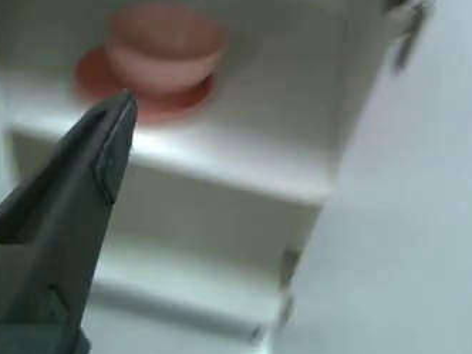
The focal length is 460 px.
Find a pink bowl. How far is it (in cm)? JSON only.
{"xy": [167, 40], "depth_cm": 59.2}
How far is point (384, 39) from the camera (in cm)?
39.5
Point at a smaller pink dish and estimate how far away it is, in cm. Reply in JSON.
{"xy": [164, 108], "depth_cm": 52.5}
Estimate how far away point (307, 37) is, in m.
0.673
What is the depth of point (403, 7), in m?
0.349
